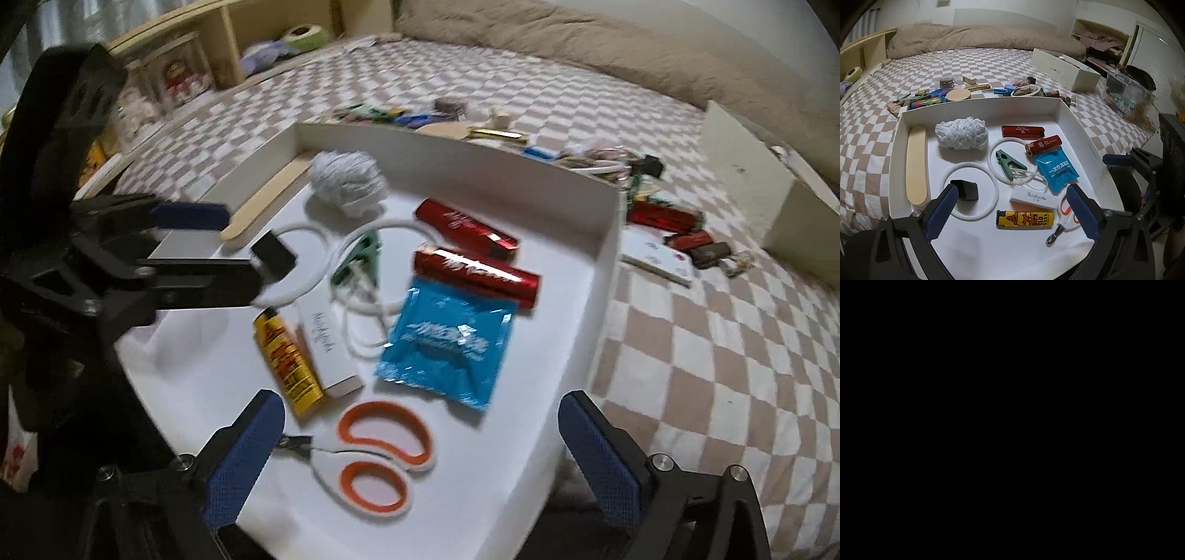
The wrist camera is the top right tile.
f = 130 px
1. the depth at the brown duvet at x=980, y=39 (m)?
0.771m
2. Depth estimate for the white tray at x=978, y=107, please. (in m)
0.217m
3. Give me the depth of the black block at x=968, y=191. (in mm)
148mm
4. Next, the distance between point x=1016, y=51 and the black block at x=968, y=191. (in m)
1.068m
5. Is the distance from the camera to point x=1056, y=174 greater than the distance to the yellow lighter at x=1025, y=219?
Yes
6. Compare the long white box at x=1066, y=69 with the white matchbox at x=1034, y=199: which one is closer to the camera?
The white matchbox
